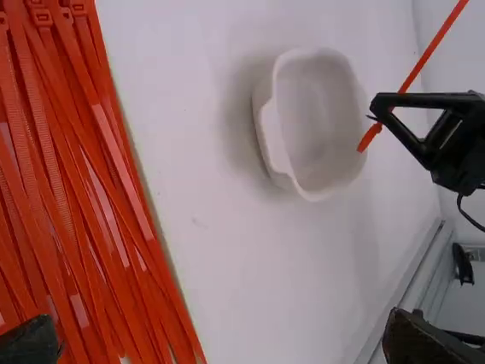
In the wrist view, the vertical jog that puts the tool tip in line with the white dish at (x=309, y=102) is 1.1cm up.
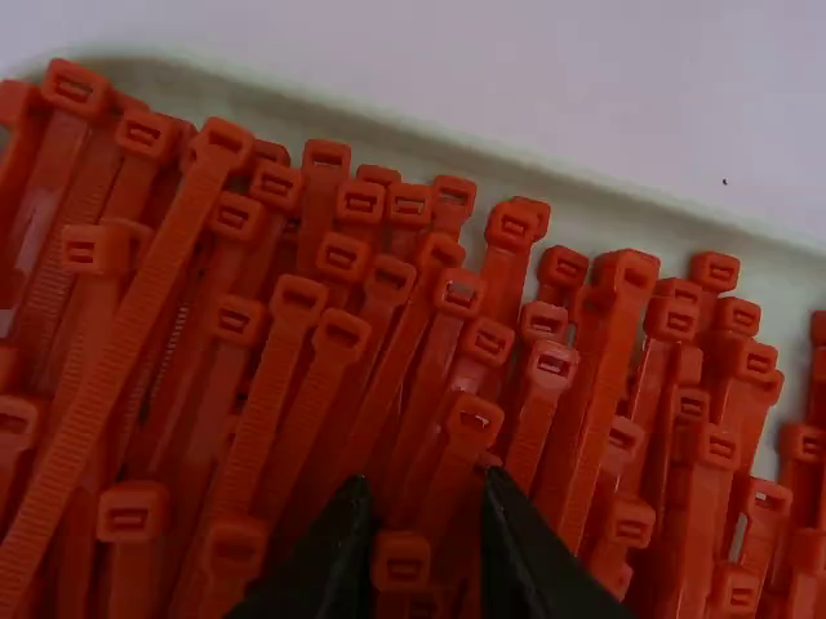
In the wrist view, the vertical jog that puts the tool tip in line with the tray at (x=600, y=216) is 4.3cm up.
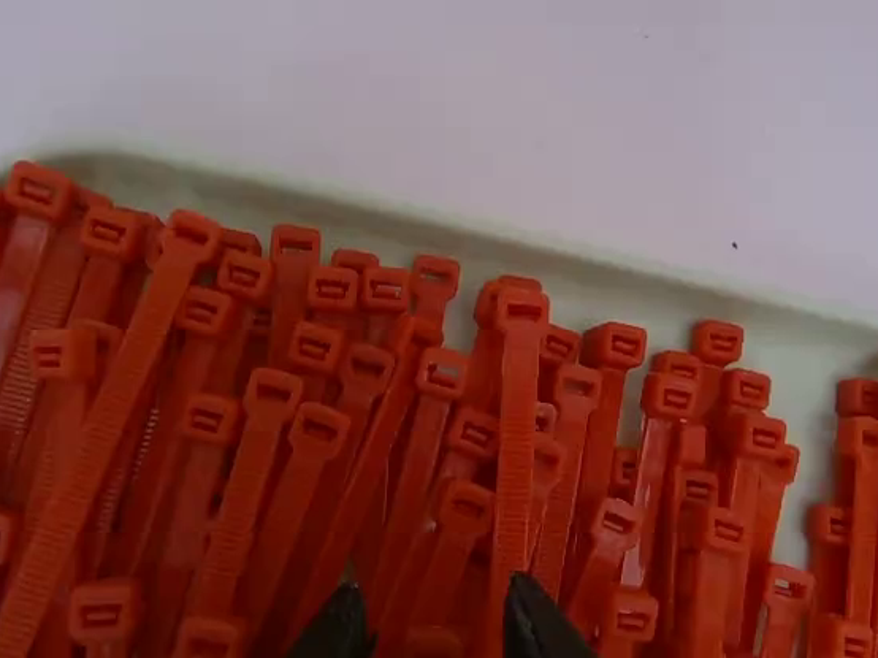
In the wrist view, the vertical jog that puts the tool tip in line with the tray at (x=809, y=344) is 2.2cm up.
